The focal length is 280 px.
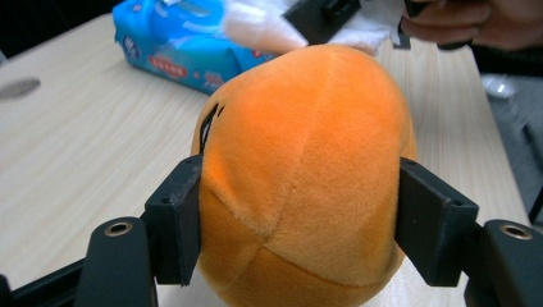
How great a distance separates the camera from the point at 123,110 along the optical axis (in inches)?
11.49

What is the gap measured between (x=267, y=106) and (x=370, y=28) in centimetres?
10.4

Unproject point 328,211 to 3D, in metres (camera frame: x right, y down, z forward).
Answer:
(0.015, 0.015, 0.071)

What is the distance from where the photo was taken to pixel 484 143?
0.234 metres

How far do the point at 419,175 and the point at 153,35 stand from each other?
0.975 ft

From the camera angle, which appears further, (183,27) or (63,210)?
(183,27)

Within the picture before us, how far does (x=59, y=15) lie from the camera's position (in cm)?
125.7

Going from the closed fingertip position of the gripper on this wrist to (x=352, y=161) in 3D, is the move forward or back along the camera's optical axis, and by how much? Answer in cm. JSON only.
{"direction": "back", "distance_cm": 4.1}

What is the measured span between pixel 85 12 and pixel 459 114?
142.1 cm

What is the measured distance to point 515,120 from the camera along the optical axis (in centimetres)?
122.4

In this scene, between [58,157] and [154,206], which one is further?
[58,157]

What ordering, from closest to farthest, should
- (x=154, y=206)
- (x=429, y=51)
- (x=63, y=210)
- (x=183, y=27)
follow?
1. (x=154, y=206)
2. (x=63, y=210)
3. (x=183, y=27)
4. (x=429, y=51)

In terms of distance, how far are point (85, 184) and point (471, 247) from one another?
254 millimetres

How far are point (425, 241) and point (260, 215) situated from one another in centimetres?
4.4

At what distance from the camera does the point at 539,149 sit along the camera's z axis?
1102 mm

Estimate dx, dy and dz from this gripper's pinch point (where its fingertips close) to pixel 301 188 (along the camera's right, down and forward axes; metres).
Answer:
(-0.002, 0.001, -0.043)

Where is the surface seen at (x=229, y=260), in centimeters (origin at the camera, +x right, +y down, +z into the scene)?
(-1.2, 3.0, 7.7)

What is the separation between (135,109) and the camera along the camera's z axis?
0.292 m

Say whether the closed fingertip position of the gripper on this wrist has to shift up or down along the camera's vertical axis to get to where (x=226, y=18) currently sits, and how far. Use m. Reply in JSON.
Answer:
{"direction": "up", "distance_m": 0.065}

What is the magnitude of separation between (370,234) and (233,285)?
0.041 m

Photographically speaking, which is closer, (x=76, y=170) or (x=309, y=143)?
(x=309, y=143)

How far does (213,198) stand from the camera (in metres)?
0.078

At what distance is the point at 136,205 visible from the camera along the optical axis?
0.207m

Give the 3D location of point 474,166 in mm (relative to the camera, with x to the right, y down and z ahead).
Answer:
(160, 10, 217)

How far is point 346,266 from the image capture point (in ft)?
0.241

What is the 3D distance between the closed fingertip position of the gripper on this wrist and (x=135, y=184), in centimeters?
16.1

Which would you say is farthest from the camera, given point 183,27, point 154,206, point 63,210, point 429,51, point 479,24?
point 429,51
